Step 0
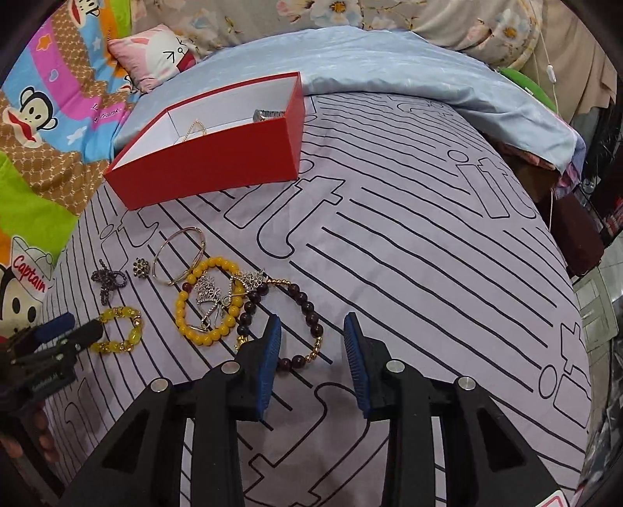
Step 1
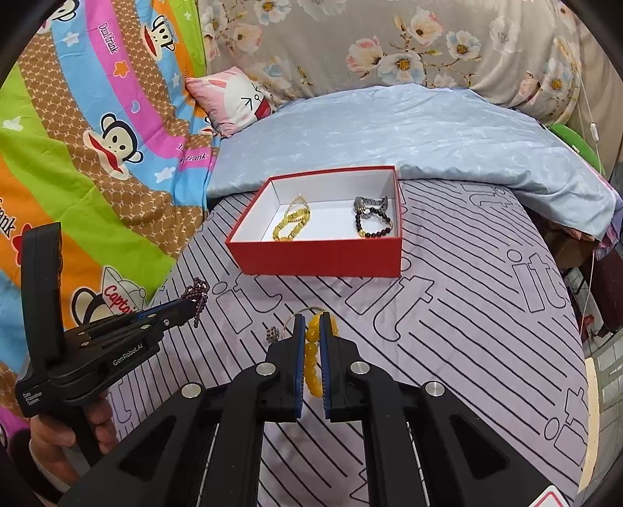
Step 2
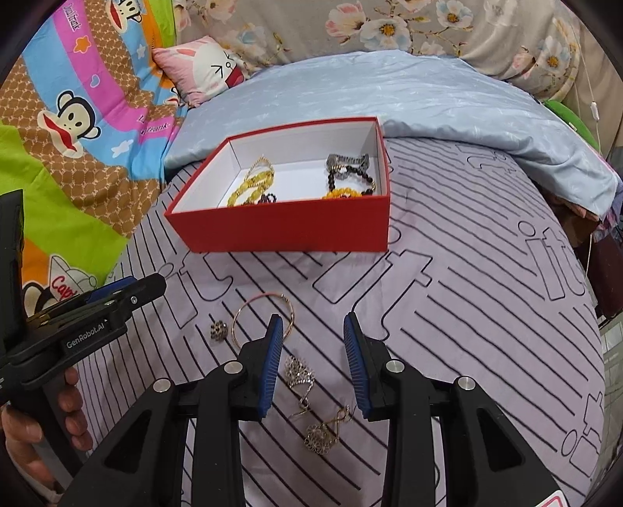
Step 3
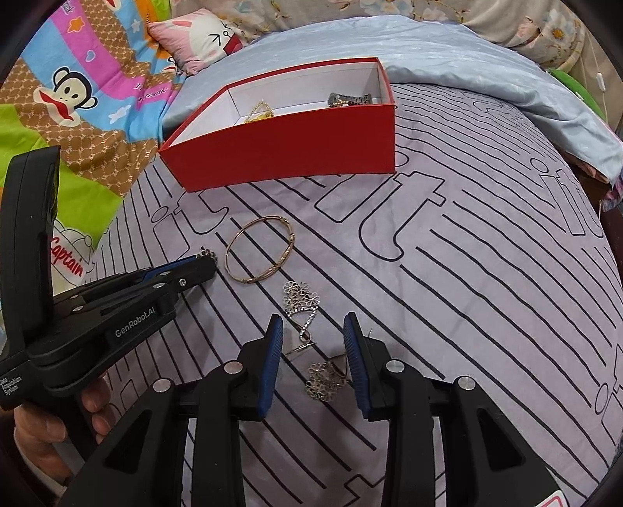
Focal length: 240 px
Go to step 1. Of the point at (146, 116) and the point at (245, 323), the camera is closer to the point at (245, 323).
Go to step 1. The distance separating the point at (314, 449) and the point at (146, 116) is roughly 873 millimeters.
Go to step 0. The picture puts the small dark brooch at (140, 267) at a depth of 180 millimeters.
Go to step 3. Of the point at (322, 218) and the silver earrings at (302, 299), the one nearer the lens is the silver earrings at (302, 299).
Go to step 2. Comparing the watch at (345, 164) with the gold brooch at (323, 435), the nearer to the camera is the gold brooch.
